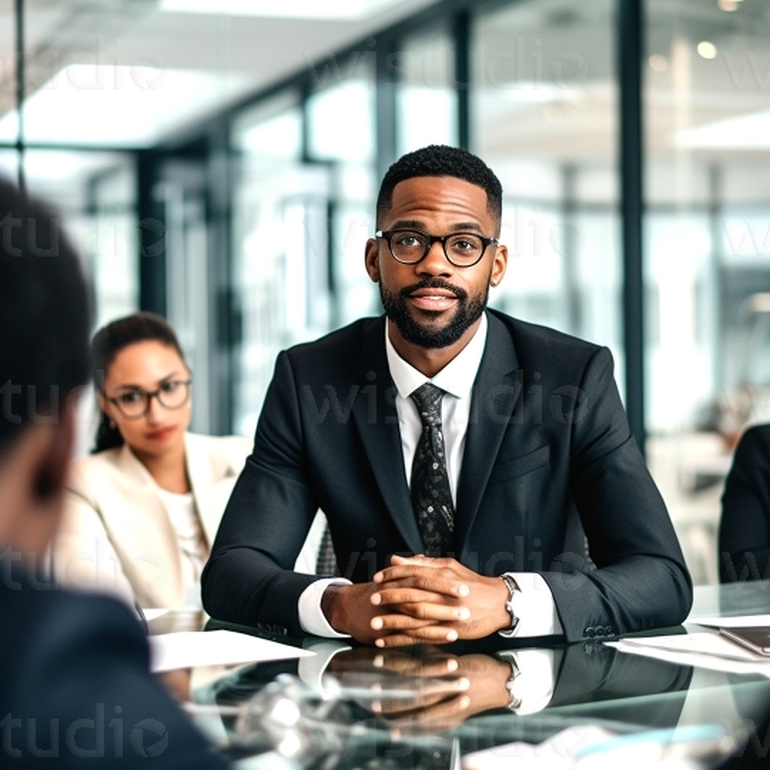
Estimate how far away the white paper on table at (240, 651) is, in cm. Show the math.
Endpoints: (150, 668), (311, 651)
Physical size: about 25.8 cm
Apparent size = sqrt((311 - 150)^2 + (668 - 651)^2) = 162 px
Focal length: about 1160 px
Distance = focal length * physical size / apparent size = 1160 * 25.8 / 162 = 184.7 cm
